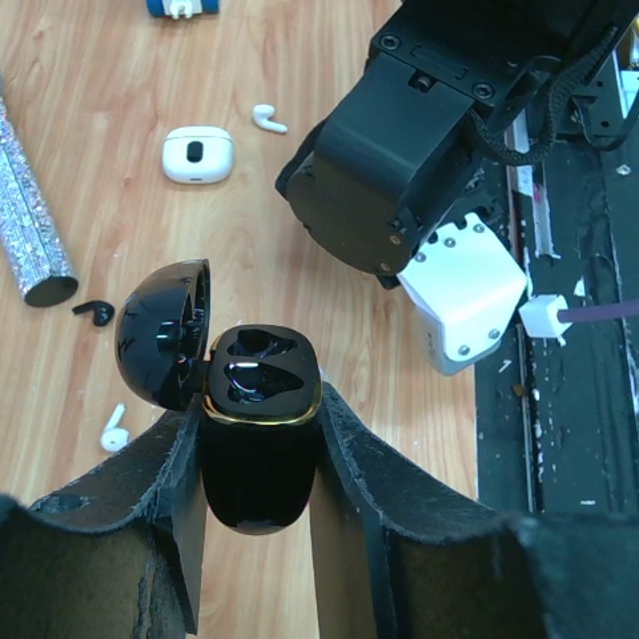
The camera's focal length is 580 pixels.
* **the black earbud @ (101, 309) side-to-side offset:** 11.3 cm to the left.
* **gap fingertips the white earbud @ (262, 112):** 35.7 cm.
